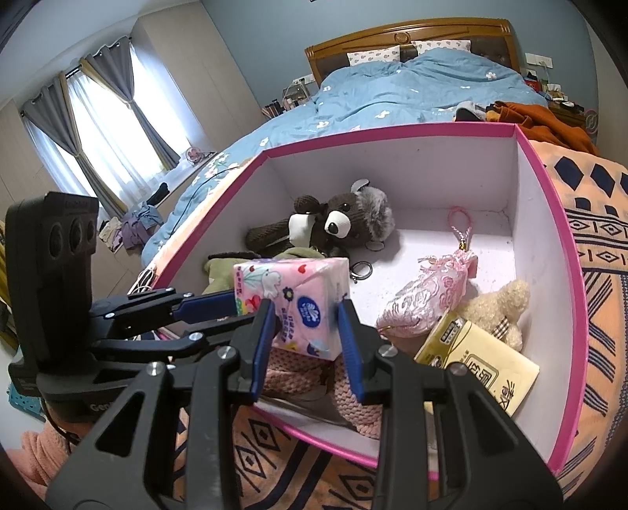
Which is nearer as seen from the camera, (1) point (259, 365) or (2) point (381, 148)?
(1) point (259, 365)

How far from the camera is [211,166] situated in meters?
1.11

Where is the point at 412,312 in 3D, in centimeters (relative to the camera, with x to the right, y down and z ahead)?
(6.3, 3.9, 12.6)

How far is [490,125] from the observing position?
0.14m

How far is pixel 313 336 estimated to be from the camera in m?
0.12

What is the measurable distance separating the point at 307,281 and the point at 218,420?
82mm

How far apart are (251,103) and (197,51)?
0.93 m

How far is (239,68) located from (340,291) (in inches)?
118.05

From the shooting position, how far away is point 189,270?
0.22 metres

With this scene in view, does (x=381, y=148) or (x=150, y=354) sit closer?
(x=150, y=354)

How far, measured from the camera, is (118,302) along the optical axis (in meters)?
0.14

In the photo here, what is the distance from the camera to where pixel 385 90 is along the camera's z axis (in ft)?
3.02

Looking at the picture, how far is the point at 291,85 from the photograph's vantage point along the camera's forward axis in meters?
2.05

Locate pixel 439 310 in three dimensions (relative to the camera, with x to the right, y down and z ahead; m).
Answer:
(0.081, 0.039, 0.126)

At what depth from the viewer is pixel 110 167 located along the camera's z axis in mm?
1678

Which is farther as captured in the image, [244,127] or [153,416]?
[244,127]

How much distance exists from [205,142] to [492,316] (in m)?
2.60

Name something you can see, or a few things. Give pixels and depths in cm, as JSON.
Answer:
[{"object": "box", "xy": [392, 132], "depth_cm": 19.8}, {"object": "pink brocade pouch", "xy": [431, 294], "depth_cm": 13.0}, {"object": "brown bear", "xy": [344, 223], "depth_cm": 22.0}, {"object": "cream plush", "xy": [506, 306], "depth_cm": 10.8}, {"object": "yellow packet", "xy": [479, 361], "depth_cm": 8.7}]
